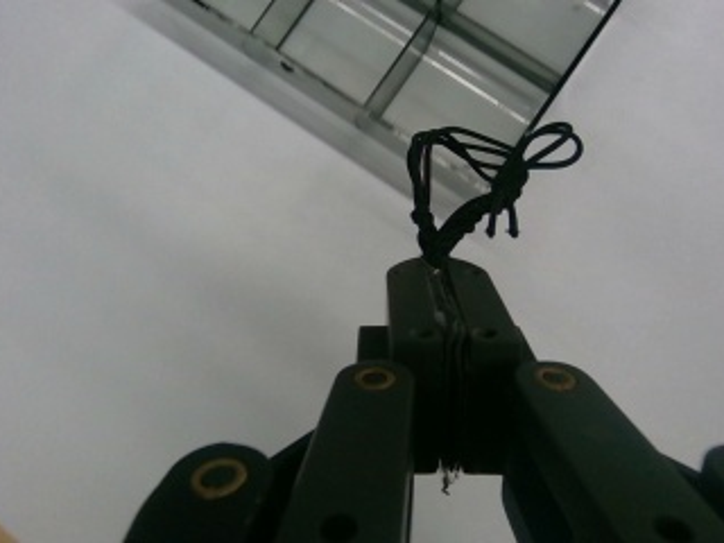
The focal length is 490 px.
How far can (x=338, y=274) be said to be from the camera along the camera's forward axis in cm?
22.2

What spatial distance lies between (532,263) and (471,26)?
0.355 ft

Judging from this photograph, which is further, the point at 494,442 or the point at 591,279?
the point at 591,279

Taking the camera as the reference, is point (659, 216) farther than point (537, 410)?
Yes

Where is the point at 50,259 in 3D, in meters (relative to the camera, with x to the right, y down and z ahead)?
(-0.145, -0.006, 0.238)

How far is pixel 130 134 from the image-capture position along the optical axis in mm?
237

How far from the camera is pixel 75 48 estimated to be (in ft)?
0.795

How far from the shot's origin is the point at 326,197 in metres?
0.224

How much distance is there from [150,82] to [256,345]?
13.4 centimetres

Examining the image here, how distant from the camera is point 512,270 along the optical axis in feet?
0.699

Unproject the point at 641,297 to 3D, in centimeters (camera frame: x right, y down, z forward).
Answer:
(12.1, 1.1, 20.6)

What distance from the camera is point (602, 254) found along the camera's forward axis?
20.9 cm

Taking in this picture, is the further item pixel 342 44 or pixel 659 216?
pixel 342 44

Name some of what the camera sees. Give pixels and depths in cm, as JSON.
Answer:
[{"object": "box", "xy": [388, 57], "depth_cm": 22.4}]

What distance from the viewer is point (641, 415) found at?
204mm

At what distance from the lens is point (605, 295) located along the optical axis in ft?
0.682

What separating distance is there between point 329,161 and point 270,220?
38mm

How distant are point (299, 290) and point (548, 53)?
0.505ft
